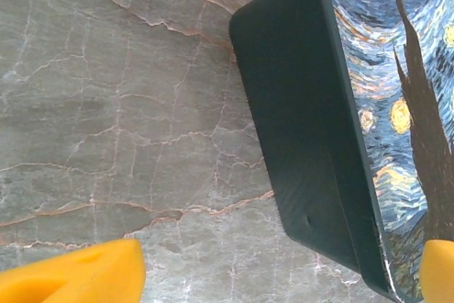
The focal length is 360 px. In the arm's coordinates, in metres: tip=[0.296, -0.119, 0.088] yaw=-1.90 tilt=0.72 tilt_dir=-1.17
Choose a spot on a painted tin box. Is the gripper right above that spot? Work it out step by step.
Painted tin box: at (447, 77)
Spot straight below the gripper: (187, 204)
Offset right in the image ≈ 0.076 m
Offset up in the image ≈ 0.051 m
Image right, in the arm's axes = (cos(yaw), sin(yaw)) = (cos(-1.90), sin(-1.90)) = (-0.323, -0.946)
Image up, in the arm's axes = (-sin(yaw), cos(yaw)) = (0.946, -0.323)
Move = offset right · image right + offset up · image up = 0.076 · (-0.323, -0.946) + 0.051 · (0.946, -0.323) = (0.024, -0.088) m
Target = tip + move = (0.296, -0.119) + (0.024, -0.088) = (0.320, -0.207) m
Length of the move = √(0.024² + (-0.088)²) = 0.091 m
Lined up (within 0.02 m)? 0.091 ≥ 0.02, so no
